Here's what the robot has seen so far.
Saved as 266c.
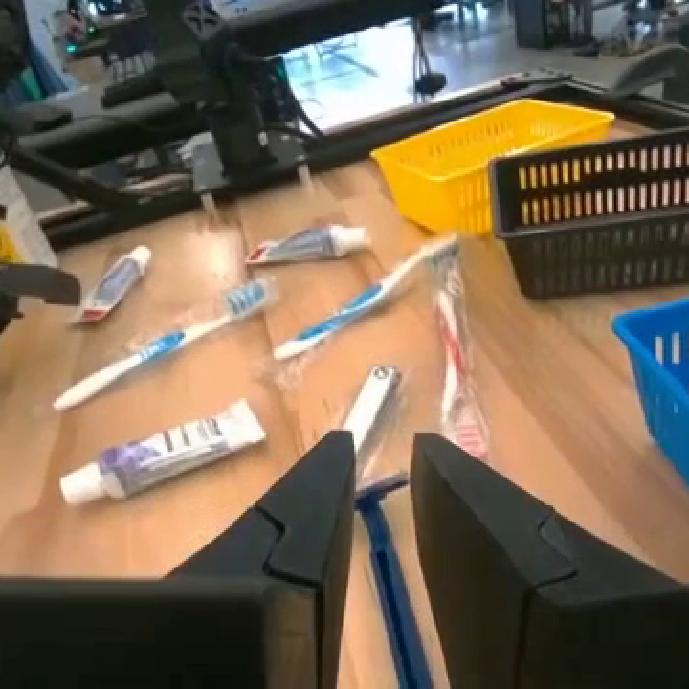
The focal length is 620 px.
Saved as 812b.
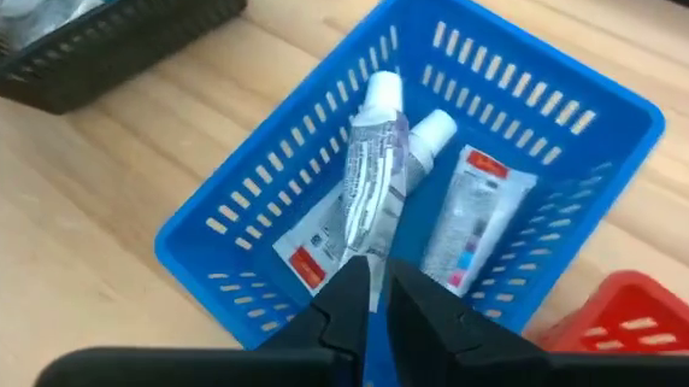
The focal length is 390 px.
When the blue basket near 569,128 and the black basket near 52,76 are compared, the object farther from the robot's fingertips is the black basket.
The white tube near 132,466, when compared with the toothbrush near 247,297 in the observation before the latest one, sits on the left.
